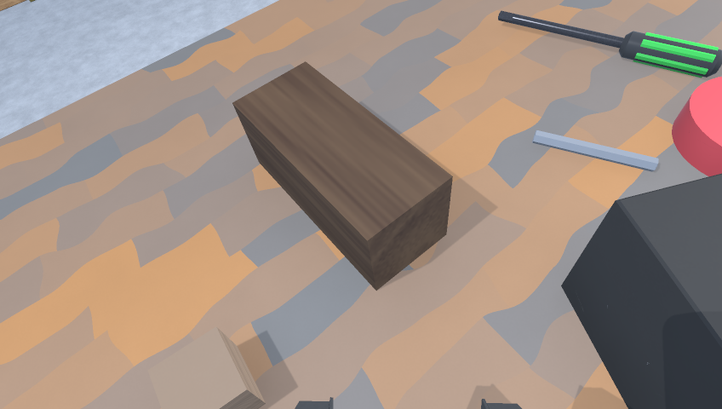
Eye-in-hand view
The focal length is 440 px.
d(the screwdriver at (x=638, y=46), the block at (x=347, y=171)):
20.5 centimetres
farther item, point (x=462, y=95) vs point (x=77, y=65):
point (x=77, y=65)
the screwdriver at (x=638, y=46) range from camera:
26.2 centimetres
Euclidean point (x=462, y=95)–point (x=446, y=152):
4.9 centimetres
